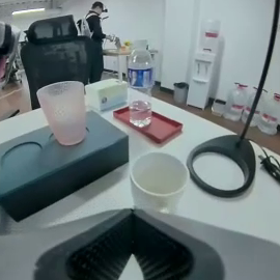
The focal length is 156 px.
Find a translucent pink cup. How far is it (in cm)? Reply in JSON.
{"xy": [63, 113], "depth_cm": 23.5}
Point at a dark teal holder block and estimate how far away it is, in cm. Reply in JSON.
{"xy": [85, 156], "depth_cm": 25.0}
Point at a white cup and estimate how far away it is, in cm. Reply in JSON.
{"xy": [159, 182], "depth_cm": 25.3}
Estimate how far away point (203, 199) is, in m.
0.25
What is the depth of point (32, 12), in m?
3.88
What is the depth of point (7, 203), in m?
0.18
